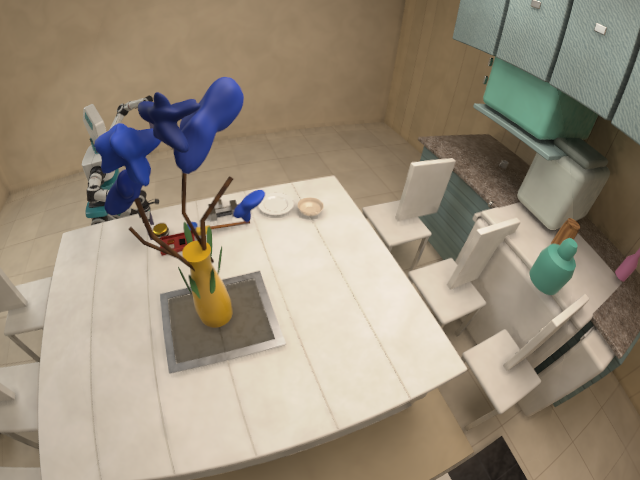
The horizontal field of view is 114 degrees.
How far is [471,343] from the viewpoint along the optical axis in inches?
89.96

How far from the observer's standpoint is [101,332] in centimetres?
134.2

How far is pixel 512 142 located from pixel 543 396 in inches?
96.44

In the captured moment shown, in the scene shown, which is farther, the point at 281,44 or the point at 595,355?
the point at 281,44

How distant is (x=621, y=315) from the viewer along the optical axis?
4.652 feet

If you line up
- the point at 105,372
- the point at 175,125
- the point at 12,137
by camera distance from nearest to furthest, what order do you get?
the point at 175,125, the point at 105,372, the point at 12,137

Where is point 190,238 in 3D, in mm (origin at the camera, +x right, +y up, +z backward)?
(-523, 6, -1233)

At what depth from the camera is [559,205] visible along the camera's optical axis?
1761 mm

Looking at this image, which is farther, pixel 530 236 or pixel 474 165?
pixel 474 165

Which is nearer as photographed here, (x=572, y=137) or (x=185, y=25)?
(x=572, y=137)

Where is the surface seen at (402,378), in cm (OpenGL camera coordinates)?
(37.4, -62.9, -134.2)

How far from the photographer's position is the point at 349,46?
3.90m

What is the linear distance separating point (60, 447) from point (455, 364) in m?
1.91

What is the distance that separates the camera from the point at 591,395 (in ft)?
6.15

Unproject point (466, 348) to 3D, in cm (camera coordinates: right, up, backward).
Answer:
(114.6, -84.9, -225.3)

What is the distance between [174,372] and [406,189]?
192.1 centimetres

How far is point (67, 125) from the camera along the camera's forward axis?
307.1 centimetres

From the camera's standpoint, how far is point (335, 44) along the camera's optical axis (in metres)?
3.81

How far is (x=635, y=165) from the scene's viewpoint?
1641 mm

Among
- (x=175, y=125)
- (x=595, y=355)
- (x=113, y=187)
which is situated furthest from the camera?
(x=595, y=355)

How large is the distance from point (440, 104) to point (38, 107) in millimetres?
5169

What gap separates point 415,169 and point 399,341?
1.25 metres

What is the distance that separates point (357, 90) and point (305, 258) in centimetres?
357.9
